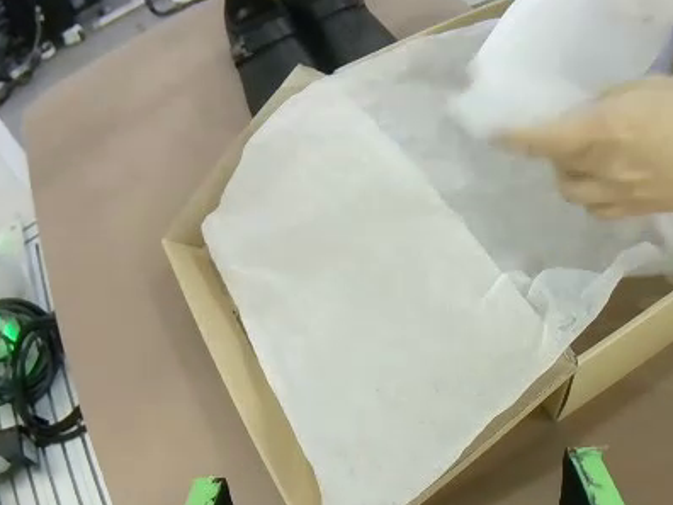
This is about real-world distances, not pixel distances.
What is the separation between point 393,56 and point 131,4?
263.9cm

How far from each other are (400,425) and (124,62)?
681mm

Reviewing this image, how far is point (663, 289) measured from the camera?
1.556 ft

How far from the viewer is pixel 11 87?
2529 mm

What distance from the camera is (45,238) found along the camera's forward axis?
674 millimetres

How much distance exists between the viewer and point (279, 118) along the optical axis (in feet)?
1.769

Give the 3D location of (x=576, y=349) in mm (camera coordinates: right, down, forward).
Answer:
(192, 76, 462)

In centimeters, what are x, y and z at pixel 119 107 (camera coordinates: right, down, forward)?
(-29.1, -19.5, 77.7)

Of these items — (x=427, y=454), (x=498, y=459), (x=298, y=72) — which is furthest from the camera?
(x=298, y=72)

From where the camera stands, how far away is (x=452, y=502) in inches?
16.56

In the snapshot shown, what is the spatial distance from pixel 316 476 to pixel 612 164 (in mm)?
310

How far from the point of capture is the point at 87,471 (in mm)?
653

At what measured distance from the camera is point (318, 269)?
488mm

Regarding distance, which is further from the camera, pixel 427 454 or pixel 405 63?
pixel 405 63

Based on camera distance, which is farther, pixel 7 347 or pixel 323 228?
pixel 7 347

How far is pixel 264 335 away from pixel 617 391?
0.967 ft

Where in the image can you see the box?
(661, 335)

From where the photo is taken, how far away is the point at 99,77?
833 mm
